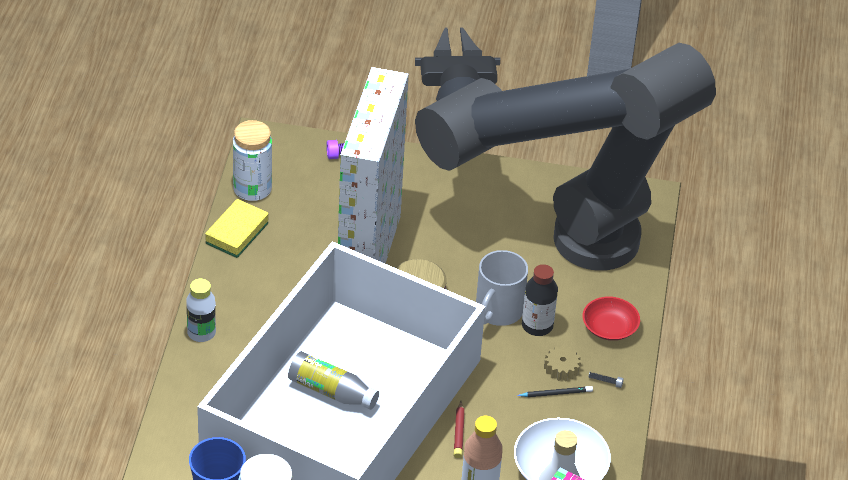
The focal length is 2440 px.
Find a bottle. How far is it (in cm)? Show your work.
Position in the image: (483, 452)
Edges: (465, 447), (502, 450)
Span in the image = √((502 − 465)² + (450 − 447)²) = 37 px
Actual span ≈ 5.1 cm
Distance from the camera = focal length × actual span / span in the image = 2440 × 5.1 / 37 = 336.3 cm
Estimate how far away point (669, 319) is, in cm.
505.3
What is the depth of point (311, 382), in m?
3.594
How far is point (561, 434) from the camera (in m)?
3.287
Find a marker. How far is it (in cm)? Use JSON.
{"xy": [459, 431], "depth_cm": 356.7}
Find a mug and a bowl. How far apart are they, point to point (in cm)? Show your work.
Mug: at (502, 287), depth ≈ 367.5 cm
Bowl: at (611, 318), depth ≈ 375.2 cm
Offset across the image ≈ 17.7 cm
Depth offset = 375.2 − 367.5 = 7.7 cm
Straight-line distance = √(offset across the image² + depth offset²) = √(17.7² + 7.7²) = 19.3 cm
